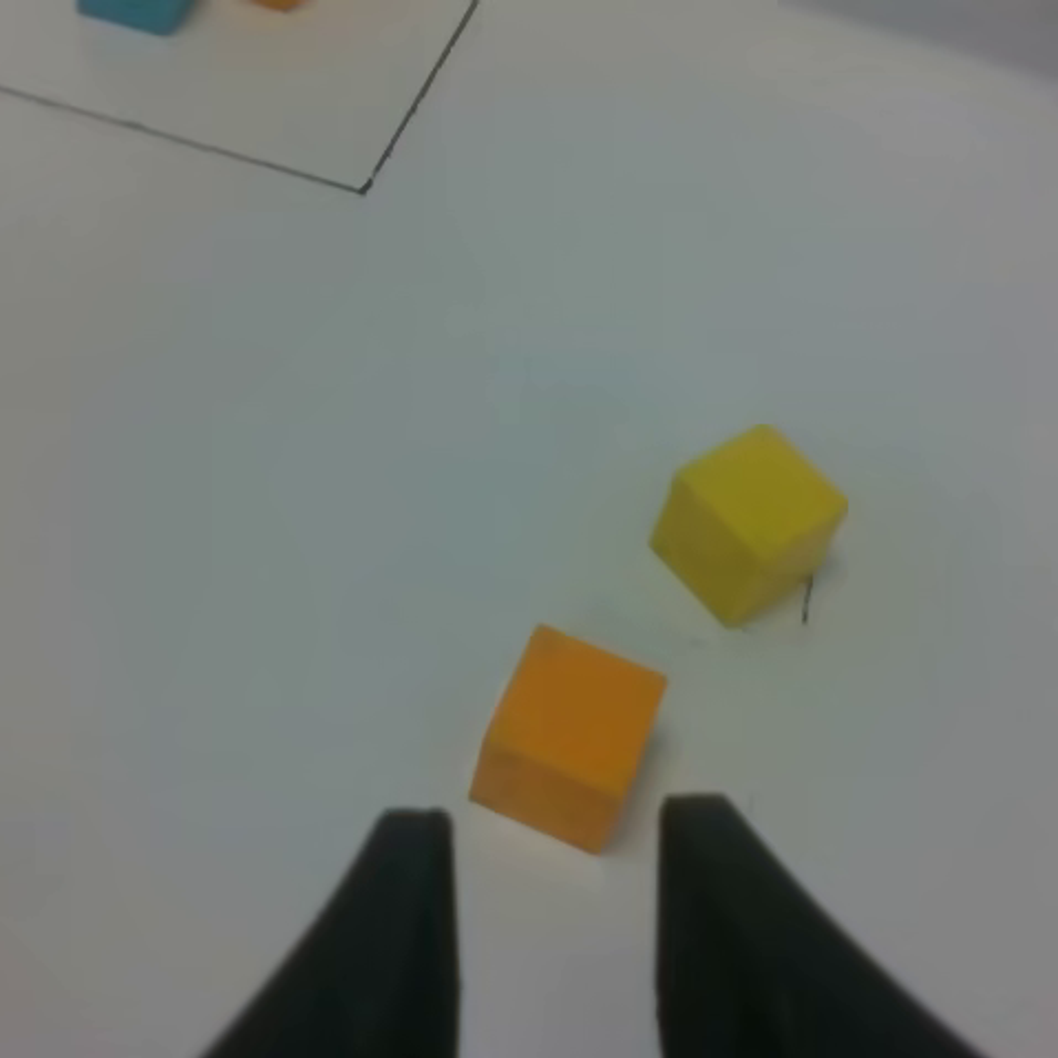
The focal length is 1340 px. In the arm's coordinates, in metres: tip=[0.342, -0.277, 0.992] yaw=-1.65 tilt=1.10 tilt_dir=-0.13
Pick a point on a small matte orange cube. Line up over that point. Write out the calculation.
Small matte orange cube: at (566, 736)
Where the gripper would land: below the picture
Error right in the picture: about 0.043 m
Error up in the picture: about 0.135 m
Picture right, in the arm's axes = (cos(yaw), sin(yaw)) = (cos(-1.65), sin(-1.65)) = (-0.079, -0.997)
Picture up, in the arm's axes = (-sin(yaw), cos(yaw)) = (0.997, -0.079)
Move = error right * picture right + error up * picture up = 0.043 * (-0.079, -0.997) + 0.135 * (0.997, -0.079) = (0.131, -0.054) m
Target = tip + move = (0.342, -0.277) + (0.131, -0.054) = (0.473, -0.331) m
Length of the move = sqrt(0.131^2 + (-0.054)^2) = 0.142 m
Lined up already (within 0.02 m)? 0.142 >= 0.02, so no
